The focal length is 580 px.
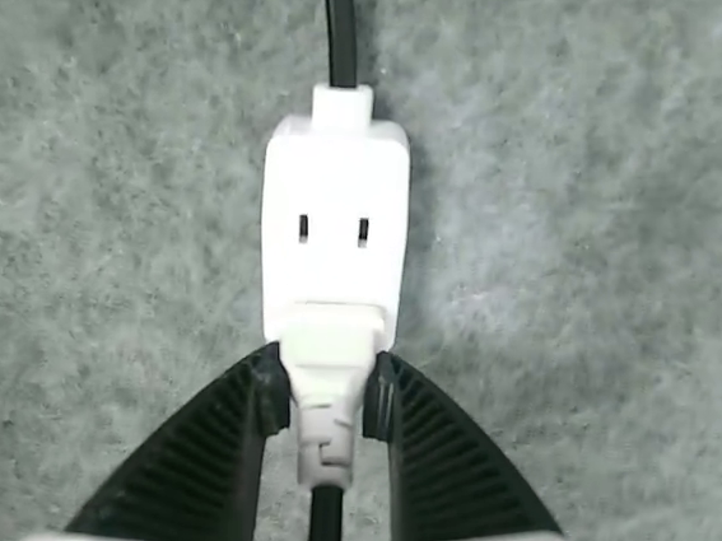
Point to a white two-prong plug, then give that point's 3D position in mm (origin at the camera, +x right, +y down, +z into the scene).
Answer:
(330,353), at (-7, 18, 123)

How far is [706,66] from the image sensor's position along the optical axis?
124 mm

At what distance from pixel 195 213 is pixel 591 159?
9.3 cm

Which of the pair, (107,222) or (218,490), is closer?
(218,490)

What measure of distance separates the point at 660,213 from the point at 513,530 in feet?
0.30

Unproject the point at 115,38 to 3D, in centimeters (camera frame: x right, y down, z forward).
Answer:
(-5.1, -4.9, 12.0)

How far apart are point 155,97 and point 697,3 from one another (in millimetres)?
114

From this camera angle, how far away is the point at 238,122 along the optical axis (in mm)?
128

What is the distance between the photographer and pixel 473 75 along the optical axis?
0.12 meters

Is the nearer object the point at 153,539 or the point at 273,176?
the point at 153,539

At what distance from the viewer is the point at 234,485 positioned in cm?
9.3

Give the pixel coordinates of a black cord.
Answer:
(340, 23)

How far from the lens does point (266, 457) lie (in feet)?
0.56

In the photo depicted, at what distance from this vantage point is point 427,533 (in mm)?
83

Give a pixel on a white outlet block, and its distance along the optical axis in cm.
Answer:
[335,232], 11.9 cm

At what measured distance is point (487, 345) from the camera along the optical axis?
15.4 centimetres

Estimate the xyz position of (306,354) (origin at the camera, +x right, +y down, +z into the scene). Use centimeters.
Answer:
(-1.2, 1.8, 12.3)

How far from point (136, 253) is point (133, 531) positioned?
0.262 feet

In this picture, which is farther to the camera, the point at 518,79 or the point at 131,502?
the point at 518,79

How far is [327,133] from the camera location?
0.368 feet
